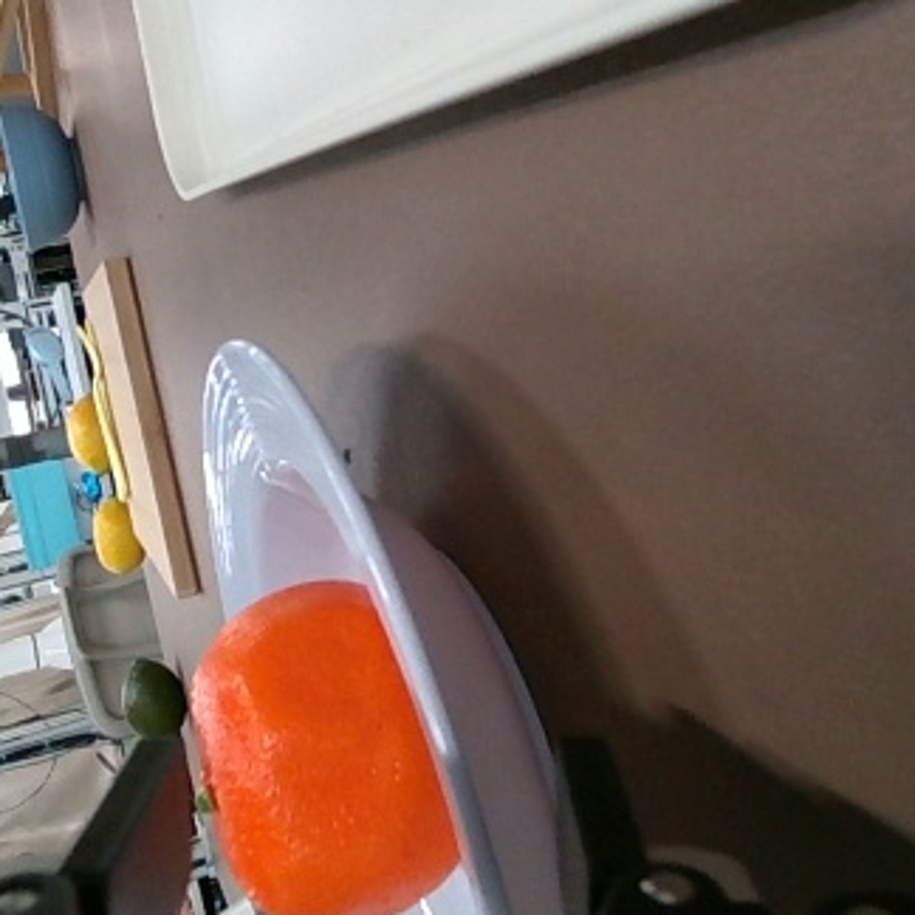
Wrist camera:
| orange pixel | (326, 758) |
